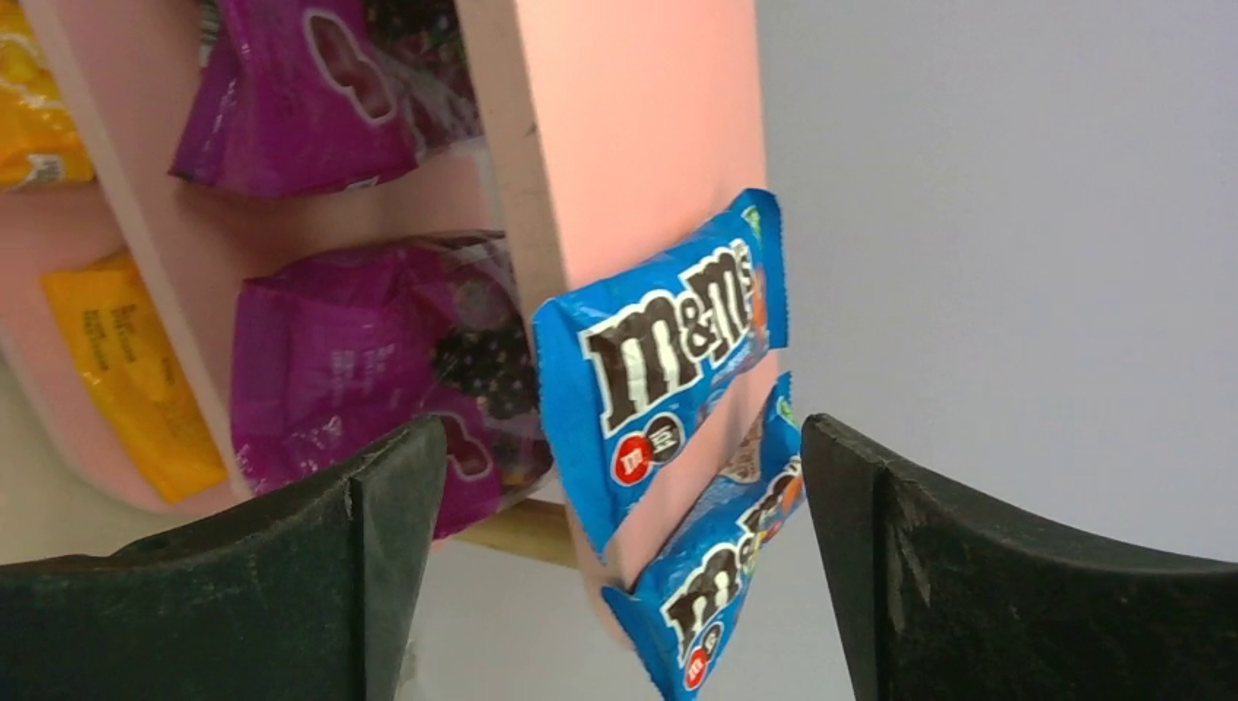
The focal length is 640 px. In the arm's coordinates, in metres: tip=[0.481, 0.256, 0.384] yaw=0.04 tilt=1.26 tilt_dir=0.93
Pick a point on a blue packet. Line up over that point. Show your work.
Blue packet: pixel (647, 336)
Going straight down, the gripper lands at: (621, 425)
Error right in the picture ≈ 0.009 m
Error up in the picture ≈ 0.021 m
Picture right, in the arm's axes = (cos(yaw), sin(yaw)) = (cos(0.04), sin(0.04)) = (0.999, 0.040)
Picture up, in the arm's axes = (-sin(yaw), cos(yaw)) = (-0.040, 0.999)
Move = error right * picture right + error up * picture up = 0.009 * (0.999, 0.040) + 0.021 * (-0.040, 0.999) = (0.008, 0.021) m
New position = tip + move = (0.481, 0.256) + (0.008, 0.021) = (0.489, 0.277) m
Length of the move = sqrt(0.008^2 + 0.021^2) = 0.022 m
Lined up to begin with (within 0.02 m)? 0.022 >= 0.02, so no
